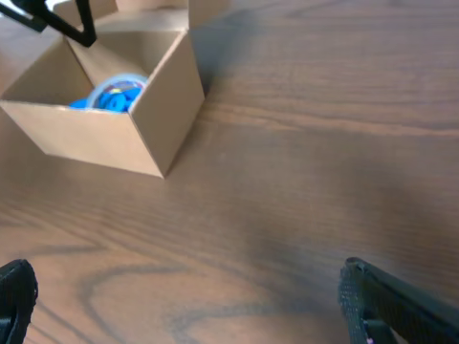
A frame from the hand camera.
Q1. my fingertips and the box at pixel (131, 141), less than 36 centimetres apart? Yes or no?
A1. Yes

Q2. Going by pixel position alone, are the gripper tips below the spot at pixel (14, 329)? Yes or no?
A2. No

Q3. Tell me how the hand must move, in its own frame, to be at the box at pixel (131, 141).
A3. 5.4 centimetres to the left, 3.1 centimetres down and 22.1 centimetres forward

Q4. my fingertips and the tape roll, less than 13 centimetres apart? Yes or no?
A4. No

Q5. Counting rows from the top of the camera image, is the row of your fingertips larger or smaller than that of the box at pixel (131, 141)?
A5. Larger

